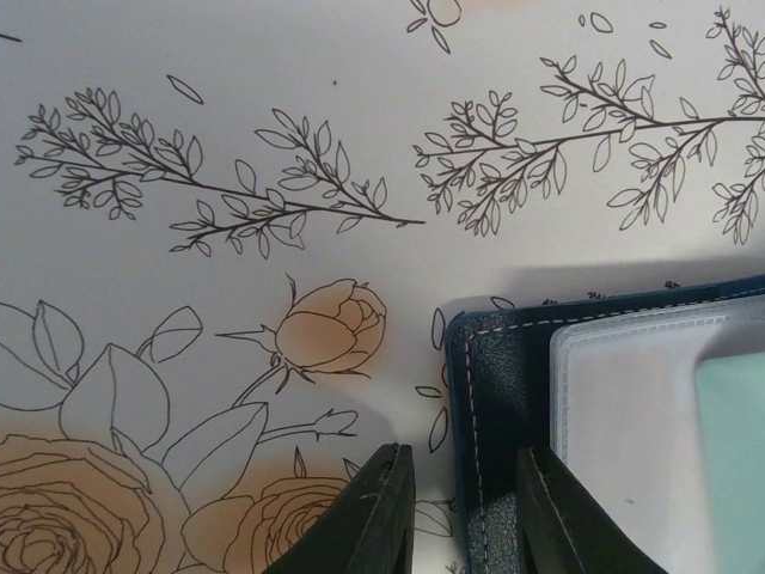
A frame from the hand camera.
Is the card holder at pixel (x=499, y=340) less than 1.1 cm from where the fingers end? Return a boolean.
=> False
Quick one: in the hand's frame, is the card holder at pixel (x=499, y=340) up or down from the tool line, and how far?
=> 2.1 cm up
